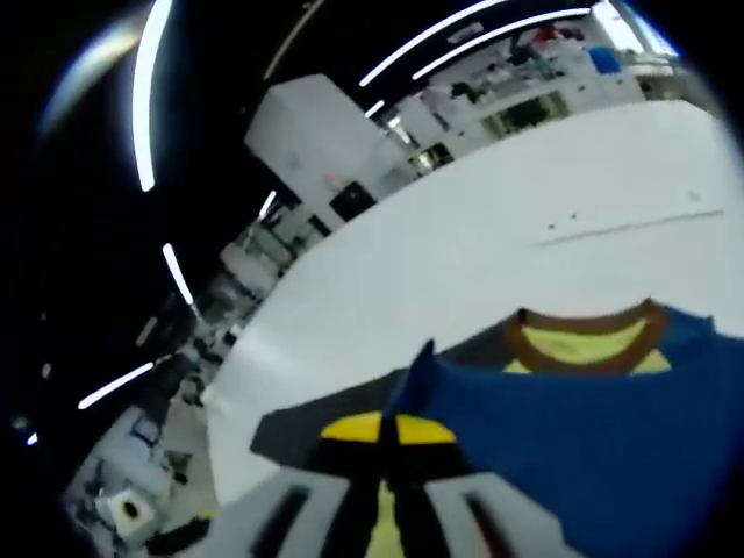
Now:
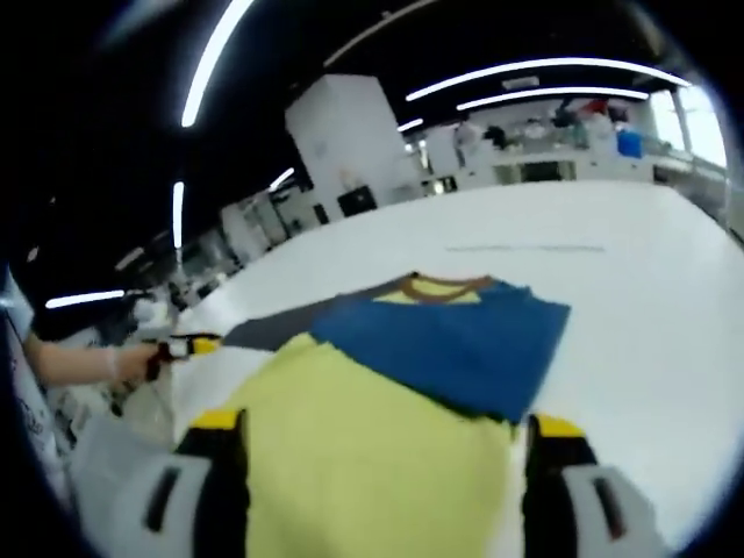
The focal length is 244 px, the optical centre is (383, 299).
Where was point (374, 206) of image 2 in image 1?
[372, 201]
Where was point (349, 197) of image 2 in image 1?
[341, 198]
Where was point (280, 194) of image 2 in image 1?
[272, 218]
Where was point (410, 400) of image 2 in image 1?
out of view
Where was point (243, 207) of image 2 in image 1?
[241, 243]
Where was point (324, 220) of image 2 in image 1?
[325, 231]
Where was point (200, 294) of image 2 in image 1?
[227, 342]
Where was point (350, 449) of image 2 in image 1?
out of view
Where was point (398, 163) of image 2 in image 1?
[380, 148]
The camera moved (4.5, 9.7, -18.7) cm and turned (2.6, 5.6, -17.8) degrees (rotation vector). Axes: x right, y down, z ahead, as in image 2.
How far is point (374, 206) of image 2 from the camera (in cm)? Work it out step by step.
Same point in image 1: (372, 201)
Lens distortion: small
Corrected for the turn = (372, 201) rotated by (-2.6, -5.6, 17.8) degrees = (377, 211)
Parallax in y = 211 - 206 = 5 px, too small to triangulate
Depth by eye ~ 273.6 cm
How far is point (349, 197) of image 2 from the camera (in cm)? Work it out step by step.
Same point in image 1: (341, 198)
Lens distortion: too large to triangulate
Depth by eye ~ 262.0 cm
